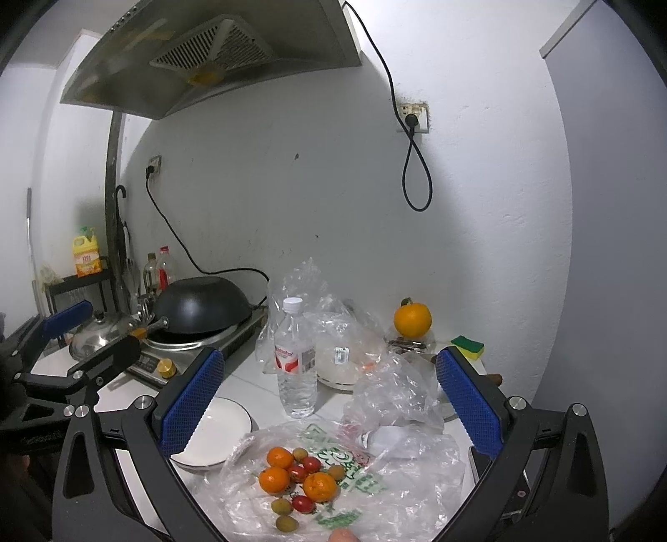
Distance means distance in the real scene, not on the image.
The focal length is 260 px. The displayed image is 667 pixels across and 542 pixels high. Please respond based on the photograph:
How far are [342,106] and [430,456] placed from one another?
817 millimetres

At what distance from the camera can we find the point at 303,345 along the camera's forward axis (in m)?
0.396

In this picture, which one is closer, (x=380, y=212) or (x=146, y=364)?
(x=146, y=364)

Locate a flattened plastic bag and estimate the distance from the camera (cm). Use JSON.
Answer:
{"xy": [375, 480], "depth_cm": 27.6}

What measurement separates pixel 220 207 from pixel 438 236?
2.246 feet

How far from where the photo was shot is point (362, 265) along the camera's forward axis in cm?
70.6

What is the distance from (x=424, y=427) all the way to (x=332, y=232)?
54.3 centimetres

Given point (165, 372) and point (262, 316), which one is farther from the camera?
point (262, 316)

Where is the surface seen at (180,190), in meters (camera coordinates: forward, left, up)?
(0.821, 0.565, 0.309)

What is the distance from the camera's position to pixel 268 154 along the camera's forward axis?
710 millimetres

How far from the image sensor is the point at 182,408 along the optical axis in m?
0.071

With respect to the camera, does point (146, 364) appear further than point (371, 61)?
No

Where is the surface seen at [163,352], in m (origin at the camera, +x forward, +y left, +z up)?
(0.475, 0.379, -0.183)

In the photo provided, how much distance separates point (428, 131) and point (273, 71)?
0.523m

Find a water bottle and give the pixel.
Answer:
(295, 359)

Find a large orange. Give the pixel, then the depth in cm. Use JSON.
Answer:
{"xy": [412, 319], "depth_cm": 58.4}

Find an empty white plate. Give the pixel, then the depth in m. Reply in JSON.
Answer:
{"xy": [221, 425], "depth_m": 0.372}

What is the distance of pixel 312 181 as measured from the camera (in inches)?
27.30

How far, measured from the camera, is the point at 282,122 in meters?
0.676

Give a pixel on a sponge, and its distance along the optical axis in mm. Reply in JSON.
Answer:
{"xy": [468, 346], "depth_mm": 602}

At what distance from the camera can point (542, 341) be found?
23.33 inches

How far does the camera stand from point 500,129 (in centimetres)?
51.7
